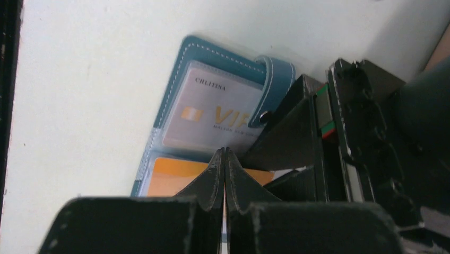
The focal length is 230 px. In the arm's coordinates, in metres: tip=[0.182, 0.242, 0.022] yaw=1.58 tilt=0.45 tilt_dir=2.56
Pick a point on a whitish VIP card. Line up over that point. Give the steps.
Whitish VIP card: at (219, 97)
Going straight down, the gripper lands at: (219, 141)
Offset right in the image ~ -0.003 m
Offset up in the image ~ 0.039 m
Image right, in the arm's axes = (cos(yaw), sin(yaw)) = (cos(1.58), sin(1.58)) = (-0.009, 1.000)
Image up, in the arm's axes = (-sin(yaw), cos(yaw)) = (-1.000, -0.009)
Move = offset right * image right + offset up * image up = -0.003 * (-0.009, 1.000) + 0.039 * (-1.000, -0.009) = (-0.039, -0.003) m
Target = tip + move = (0.182, 0.242) + (-0.039, -0.003) = (0.143, 0.239) m
Distance to move = sqrt((-0.039)**2 + (-0.003)**2) = 0.039 m
Lined up already (within 0.02 m)? 0.039 >= 0.02, so no
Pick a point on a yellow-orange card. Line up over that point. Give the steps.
Yellow-orange card: at (175, 172)
Going straight down, the gripper lands at: (219, 141)
Offset right in the image ~ -0.032 m
Offset up in the image ~ -0.011 m
Image right, in the arm's axes = (cos(yaw), sin(yaw)) = (cos(1.58), sin(1.58)) = (-0.009, 1.000)
Image up, in the arm's axes = (-sin(yaw), cos(yaw)) = (-1.000, -0.009)
Move = offset right * image right + offset up * image up = -0.032 * (-0.009, 1.000) + (-0.011) * (-1.000, -0.009) = (0.011, -0.032) m
Target = tip + move = (0.182, 0.242) + (0.011, -0.032) = (0.193, 0.210) m
Distance to move = sqrt(0.011**2 + (-0.032)**2) = 0.034 m
Lined up already (within 0.02 m)? 0.034 >= 0.02, so no
